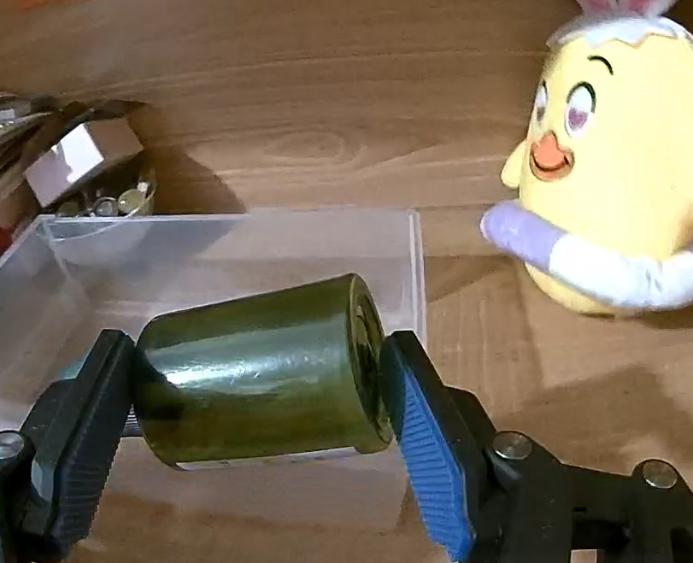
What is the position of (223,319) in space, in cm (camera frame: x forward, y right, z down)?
(11.1, -2.6, 0.8)

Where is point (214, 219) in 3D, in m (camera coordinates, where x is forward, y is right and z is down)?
(0.311, -0.079, -0.037)

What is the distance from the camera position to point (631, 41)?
23.2cm

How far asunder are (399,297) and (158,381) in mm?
243

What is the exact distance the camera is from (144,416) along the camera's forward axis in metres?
0.11

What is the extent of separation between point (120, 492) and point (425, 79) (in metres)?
0.34

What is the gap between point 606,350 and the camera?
0.979ft

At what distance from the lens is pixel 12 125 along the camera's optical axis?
1.058 ft

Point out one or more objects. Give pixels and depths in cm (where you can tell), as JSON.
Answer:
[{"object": "green bottle", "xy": [264, 372], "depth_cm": 10.2}, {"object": "plush chick", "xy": [623, 176], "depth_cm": 24.2}, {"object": "clear box", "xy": [179, 278]}]

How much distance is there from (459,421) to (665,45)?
248mm

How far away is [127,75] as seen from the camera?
0.37 m

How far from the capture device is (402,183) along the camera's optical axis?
0.42 metres

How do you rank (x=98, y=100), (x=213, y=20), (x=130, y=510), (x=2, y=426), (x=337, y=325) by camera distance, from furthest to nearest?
(x=98, y=100) → (x=213, y=20) → (x=130, y=510) → (x=2, y=426) → (x=337, y=325)

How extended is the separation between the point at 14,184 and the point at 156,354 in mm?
335

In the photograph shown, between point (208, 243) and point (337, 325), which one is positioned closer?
point (337, 325)

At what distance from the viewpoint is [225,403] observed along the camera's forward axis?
10.3 centimetres

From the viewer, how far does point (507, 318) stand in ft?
1.09

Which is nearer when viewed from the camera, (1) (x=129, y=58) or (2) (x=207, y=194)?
(1) (x=129, y=58)
